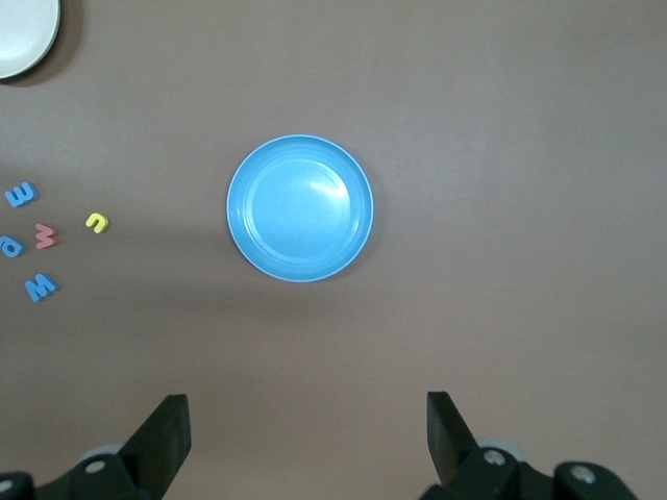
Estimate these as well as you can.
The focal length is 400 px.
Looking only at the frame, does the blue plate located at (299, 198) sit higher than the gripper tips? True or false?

True

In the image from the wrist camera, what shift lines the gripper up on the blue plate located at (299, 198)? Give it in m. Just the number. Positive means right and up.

(-0.035, +0.087)

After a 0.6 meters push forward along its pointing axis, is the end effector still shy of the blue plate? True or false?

False

